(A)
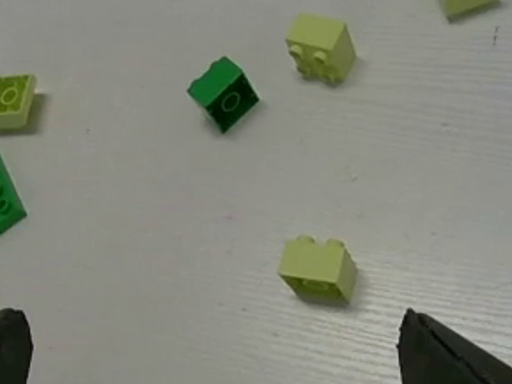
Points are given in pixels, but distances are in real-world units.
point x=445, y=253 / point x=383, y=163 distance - 2.5 inches.
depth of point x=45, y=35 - 20.7 inches.
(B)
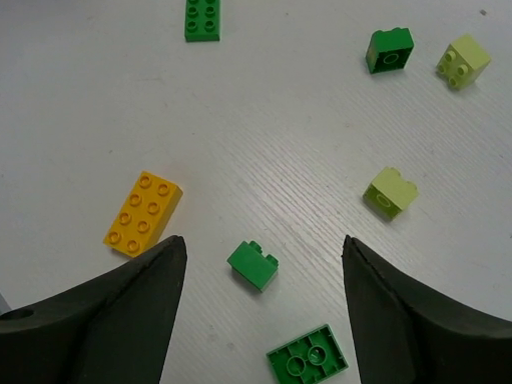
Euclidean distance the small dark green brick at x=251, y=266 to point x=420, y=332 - 8.4 inches.
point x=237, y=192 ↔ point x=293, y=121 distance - 3.1 inches.
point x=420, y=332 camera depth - 2.7 inches.
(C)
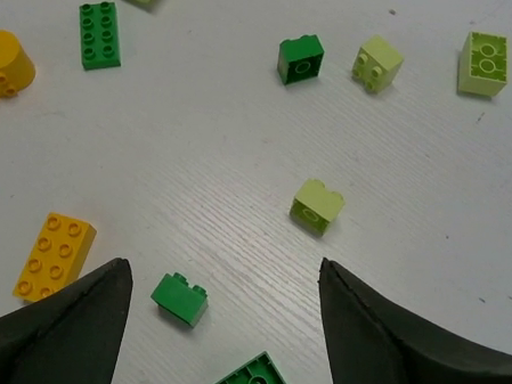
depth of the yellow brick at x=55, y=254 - 12.1 inches.
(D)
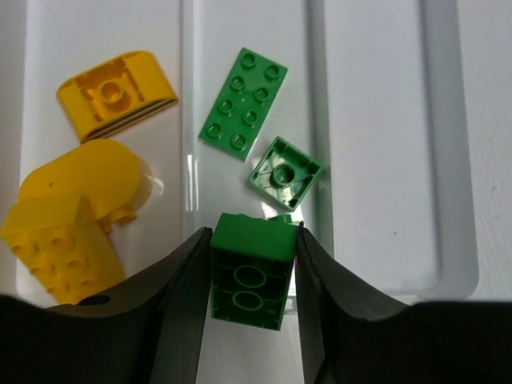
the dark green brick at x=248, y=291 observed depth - 5.6 inches.
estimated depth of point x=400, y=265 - 8.8 inches.
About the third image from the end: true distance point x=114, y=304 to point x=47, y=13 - 15.9 inches.
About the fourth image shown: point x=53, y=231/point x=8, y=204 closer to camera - Point x=53, y=231.
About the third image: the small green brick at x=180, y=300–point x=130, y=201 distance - 3.8 inches.
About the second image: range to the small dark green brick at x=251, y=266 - 10.9 inches.
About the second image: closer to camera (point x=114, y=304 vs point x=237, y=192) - Point x=114, y=304.
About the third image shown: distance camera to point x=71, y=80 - 15.1 inches.
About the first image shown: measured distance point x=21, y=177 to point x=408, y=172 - 10.2 inches.
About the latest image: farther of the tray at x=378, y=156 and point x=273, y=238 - The tray at x=378, y=156.
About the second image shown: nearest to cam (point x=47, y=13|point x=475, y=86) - Point x=475, y=86.
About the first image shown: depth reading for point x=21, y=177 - 18.7 inches.
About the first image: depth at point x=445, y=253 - 14.1 inches.
